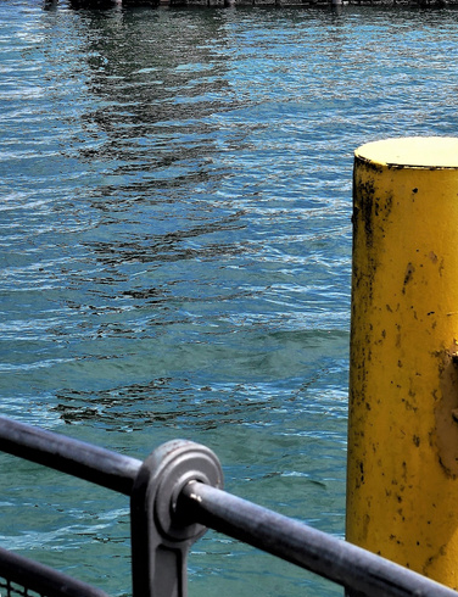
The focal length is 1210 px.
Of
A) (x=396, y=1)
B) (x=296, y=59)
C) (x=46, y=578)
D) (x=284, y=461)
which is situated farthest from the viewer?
(x=396, y=1)

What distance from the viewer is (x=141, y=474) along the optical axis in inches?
65.4

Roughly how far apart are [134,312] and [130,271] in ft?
4.88

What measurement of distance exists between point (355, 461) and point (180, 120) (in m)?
20.5

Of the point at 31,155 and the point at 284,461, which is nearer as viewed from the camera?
the point at 284,461

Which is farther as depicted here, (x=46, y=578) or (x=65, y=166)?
(x=65, y=166)

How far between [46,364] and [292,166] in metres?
9.36

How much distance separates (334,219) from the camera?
15.0 metres

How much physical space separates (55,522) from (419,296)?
541 centimetres

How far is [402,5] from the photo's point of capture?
144 feet

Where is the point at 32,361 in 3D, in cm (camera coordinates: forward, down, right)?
(1035, 51, -163)

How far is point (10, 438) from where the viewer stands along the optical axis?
6.07 ft

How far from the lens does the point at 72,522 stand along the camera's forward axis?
7.78 m

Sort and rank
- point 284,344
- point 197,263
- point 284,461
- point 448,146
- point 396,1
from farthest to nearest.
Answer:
point 396,1, point 197,263, point 284,344, point 284,461, point 448,146

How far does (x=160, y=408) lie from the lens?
922cm

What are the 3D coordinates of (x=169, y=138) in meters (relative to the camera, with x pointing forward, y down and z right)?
(21.19, -2.81, -1.04)

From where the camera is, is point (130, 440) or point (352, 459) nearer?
point (352, 459)

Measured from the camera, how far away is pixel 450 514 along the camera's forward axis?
2.91m

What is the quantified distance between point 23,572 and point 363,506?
1294 millimetres

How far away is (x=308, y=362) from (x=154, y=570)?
840 centimetres

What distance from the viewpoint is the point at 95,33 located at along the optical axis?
121 ft

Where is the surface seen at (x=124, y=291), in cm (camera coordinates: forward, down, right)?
(1209, -7, -102)

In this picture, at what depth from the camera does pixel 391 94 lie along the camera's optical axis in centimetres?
2680
